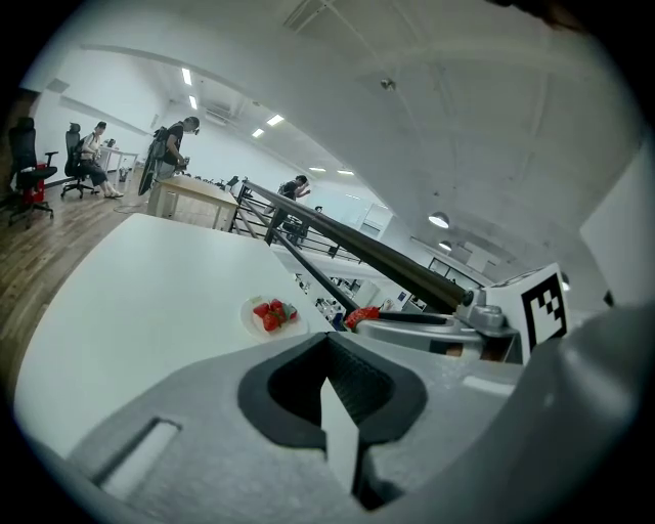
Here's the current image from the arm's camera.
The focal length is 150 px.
Any idea how far the spot at pixel (373,159) is from the plate at (250,319), in centimeters? Answer: 386
I wonder if the spot at pixel (395,334) is further away from the camera than the plate at (250,319). (Y/N) Answer: N.
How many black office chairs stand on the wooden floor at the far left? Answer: There are two black office chairs.
Does the camera see the spot at pixel (263,245) from a shorter distance than the spot at pixel (437,292)? (Y/N) Answer: N.
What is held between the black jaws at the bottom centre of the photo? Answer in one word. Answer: Nothing
what depth is the spot at pixel (251,294) at
Report lengths in centimeters. Answer: 38
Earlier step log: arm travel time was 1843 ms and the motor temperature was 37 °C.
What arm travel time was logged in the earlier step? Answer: The logged arm travel time was 1843 ms.
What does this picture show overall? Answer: A gripper's view of a white table with a plate of red strawberries, in a bright room with people and railings in the background.
